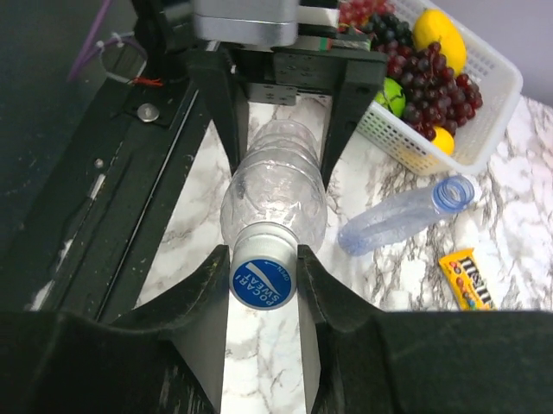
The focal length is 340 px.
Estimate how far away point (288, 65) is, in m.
0.19
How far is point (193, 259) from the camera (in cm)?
44.3
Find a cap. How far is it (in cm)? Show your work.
Position in the image: (265, 247)
Endpoints: (261, 309), (265, 222)
Apparent size = √((265 − 261)² + (309 − 222)²) = 87 px
Actual size ≈ 3.9 cm
Depth = focal length × actual size ÷ apparent size = 340 × 3.9 ÷ 87 = 15.2 cm
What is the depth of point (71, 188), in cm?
43.7
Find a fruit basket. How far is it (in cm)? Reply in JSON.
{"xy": [490, 71], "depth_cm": 57.6}
